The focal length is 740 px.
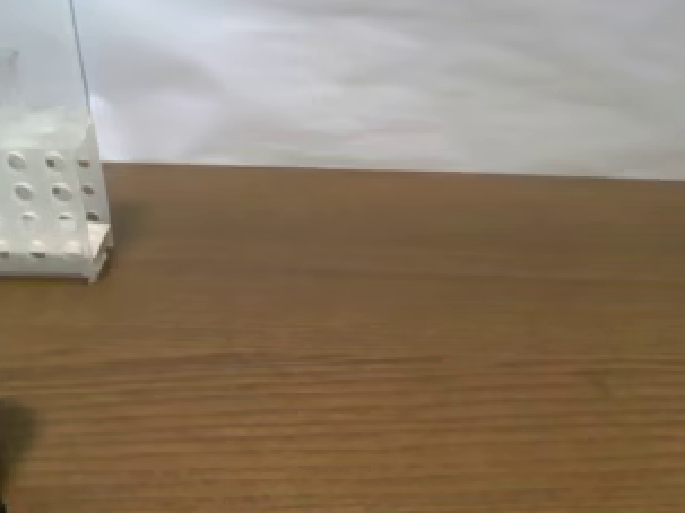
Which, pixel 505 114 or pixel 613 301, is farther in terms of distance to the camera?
pixel 505 114

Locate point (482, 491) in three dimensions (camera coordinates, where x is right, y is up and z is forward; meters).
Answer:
(0.062, -0.104, 0.318)

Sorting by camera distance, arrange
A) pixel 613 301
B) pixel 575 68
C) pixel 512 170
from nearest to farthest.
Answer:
pixel 613 301 → pixel 575 68 → pixel 512 170

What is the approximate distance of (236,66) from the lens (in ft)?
1.97

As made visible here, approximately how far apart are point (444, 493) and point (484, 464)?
0.093 ft

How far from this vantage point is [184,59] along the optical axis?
59.7 cm

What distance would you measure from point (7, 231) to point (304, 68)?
26.0 cm

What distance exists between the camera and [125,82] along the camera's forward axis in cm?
60.8

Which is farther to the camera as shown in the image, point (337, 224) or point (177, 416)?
point (337, 224)

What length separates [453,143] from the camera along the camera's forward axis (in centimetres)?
62.4

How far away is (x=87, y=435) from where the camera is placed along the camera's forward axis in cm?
34.7

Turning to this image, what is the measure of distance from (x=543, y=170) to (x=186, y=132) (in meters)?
0.30

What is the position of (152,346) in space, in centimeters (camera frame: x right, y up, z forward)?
(-10.4, -5.0, 40.9)

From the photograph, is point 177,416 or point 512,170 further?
point 512,170

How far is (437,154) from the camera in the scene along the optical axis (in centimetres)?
63.0

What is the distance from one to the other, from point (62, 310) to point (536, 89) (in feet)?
1.30

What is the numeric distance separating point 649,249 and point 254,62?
0.33m

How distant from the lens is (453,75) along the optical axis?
0.60 meters

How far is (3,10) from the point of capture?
581 millimetres

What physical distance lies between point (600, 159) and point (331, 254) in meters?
0.27

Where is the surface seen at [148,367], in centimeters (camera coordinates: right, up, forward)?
(-10.2, -5.9, 39.3)

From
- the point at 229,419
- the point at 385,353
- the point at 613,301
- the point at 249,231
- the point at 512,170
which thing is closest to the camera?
the point at 229,419

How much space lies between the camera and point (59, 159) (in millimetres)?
433
